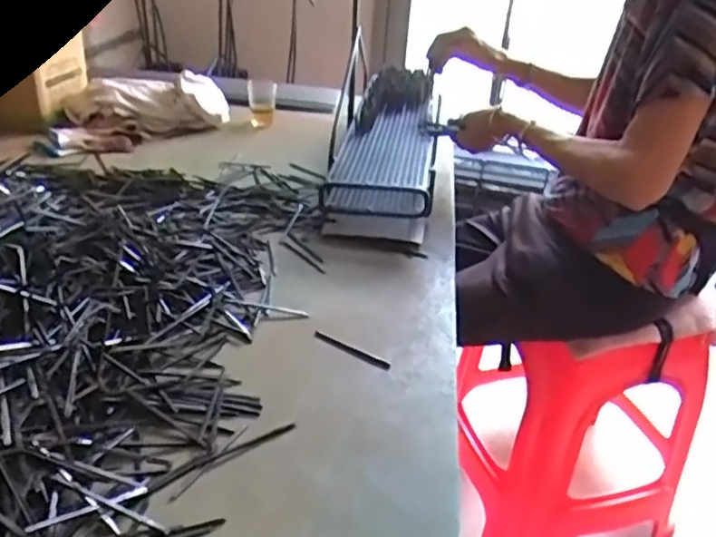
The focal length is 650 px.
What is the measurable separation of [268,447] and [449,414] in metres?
0.185

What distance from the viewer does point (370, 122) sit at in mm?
1101

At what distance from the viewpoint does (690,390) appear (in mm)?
1120

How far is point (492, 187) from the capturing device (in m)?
2.284

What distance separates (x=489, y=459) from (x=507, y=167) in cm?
123.6

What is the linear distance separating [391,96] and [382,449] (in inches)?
30.86

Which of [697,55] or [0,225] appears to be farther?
[697,55]

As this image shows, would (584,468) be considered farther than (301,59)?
No

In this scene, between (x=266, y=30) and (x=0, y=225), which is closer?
(x=0, y=225)

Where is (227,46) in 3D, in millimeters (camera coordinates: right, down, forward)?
(-385, -656, 1918)

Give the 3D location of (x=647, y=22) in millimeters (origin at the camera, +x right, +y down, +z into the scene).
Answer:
(353, -300, 788)

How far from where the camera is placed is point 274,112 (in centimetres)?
136.0

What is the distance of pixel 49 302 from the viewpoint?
58.8cm

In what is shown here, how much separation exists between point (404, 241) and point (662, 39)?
15.85 inches

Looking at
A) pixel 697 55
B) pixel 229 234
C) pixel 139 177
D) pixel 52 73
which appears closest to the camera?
pixel 697 55

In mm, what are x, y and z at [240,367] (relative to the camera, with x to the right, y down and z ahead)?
(-119, 101, 656)

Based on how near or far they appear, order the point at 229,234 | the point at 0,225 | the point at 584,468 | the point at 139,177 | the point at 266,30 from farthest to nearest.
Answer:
1. the point at 266,30
2. the point at 584,468
3. the point at 139,177
4. the point at 229,234
5. the point at 0,225

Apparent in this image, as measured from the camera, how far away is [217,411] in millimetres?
601

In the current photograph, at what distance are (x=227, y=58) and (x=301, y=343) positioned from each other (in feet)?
4.803

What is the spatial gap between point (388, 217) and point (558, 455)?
54.5 centimetres

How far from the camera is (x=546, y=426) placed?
43.49 inches

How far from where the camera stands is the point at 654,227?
89.5 centimetres

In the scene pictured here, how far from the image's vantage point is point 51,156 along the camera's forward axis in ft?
3.678
